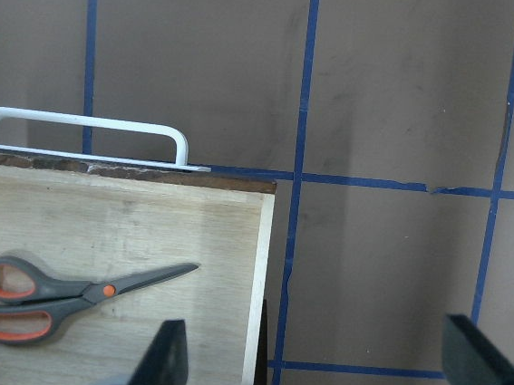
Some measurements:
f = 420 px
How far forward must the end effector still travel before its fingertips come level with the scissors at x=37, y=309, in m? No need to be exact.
To be level with the scissors at x=37, y=309, the gripper must still advance 0.20 metres.
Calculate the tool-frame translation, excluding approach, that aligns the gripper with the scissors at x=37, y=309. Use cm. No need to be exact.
The sideways and vertical offset from the gripper's axis to the scissors at x=37, y=309 is 23 centimetres left and 8 centimetres down.
